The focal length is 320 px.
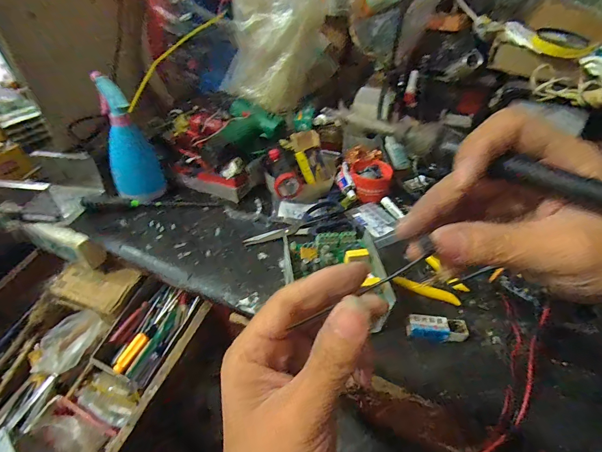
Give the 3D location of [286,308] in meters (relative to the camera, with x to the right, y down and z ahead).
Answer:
(-0.007, 0.041, 0.163)

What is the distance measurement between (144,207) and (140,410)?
32.0 centimetres

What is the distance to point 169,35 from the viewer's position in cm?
69.9

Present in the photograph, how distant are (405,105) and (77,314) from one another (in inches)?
30.79

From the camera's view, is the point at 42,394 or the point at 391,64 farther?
the point at 391,64

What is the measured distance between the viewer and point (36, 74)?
0.566 metres

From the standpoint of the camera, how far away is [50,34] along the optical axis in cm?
58.8

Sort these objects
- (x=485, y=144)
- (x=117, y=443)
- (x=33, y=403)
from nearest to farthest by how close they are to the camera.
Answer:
(x=485, y=144) → (x=117, y=443) → (x=33, y=403)

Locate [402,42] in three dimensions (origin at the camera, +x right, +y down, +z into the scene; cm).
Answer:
(22.2, -40.1, 70.9)

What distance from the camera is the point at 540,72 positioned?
1.885 ft

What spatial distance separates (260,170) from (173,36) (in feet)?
1.223

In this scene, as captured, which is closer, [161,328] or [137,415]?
[137,415]

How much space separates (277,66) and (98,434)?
670mm

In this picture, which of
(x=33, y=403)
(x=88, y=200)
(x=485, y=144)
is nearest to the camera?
(x=485, y=144)

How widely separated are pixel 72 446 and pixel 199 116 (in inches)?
22.47

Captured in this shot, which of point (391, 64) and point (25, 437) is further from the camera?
point (391, 64)

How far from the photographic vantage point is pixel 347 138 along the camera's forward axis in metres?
0.705

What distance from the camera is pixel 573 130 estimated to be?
58.3 centimetres

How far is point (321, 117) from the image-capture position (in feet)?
2.329

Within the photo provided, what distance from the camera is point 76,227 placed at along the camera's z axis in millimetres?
527

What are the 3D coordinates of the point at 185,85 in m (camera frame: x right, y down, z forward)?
(-0.270, -0.329, 0.760)

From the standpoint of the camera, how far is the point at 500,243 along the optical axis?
6.26 inches

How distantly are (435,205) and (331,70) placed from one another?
2.127 feet
